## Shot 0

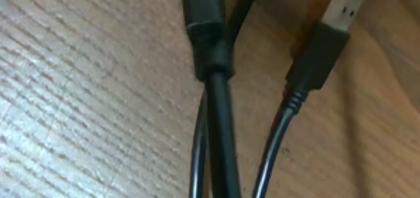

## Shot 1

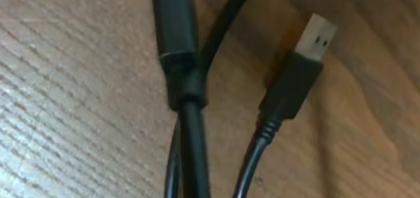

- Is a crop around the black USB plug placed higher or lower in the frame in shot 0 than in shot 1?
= higher
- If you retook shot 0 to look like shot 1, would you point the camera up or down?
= up
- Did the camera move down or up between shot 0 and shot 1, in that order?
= up
